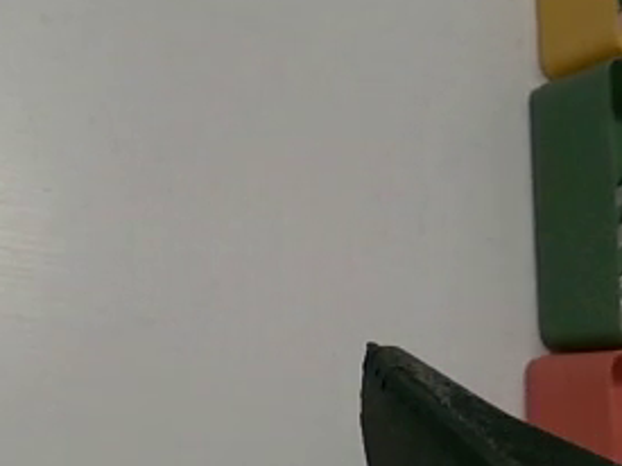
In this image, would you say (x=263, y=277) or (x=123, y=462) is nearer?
(x=123, y=462)

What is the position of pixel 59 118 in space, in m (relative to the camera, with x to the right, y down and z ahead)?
(-0.120, -0.055, 0.418)

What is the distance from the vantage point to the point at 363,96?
1.779ft

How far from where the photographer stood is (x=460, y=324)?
0.562 meters

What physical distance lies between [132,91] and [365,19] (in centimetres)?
17.2

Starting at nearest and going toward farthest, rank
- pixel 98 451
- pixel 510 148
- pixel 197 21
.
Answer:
pixel 98 451, pixel 197 21, pixel 510 148

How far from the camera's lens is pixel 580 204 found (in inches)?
23.25

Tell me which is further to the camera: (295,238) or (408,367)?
(295,238)

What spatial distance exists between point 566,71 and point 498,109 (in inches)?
2.30

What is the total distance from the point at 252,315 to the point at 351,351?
0.226ft

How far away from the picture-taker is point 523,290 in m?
0.601

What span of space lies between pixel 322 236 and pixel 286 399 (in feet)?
0.307

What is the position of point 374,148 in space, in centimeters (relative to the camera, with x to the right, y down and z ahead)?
(3.6, -5.0, 54.1)

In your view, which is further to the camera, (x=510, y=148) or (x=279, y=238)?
(x=510, y=148)

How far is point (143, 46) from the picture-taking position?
1.488 ft

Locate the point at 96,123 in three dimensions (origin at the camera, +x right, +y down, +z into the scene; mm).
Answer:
(-105, -54, 430)

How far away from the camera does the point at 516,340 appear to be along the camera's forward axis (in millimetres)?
591

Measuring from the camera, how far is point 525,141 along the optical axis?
62.6 cm

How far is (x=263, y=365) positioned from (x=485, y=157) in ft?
0.726

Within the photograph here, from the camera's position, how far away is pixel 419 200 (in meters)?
0.558

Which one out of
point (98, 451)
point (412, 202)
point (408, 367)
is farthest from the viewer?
point (412, 202)

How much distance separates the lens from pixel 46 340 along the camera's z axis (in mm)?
396

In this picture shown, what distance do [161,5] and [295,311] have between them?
177mm
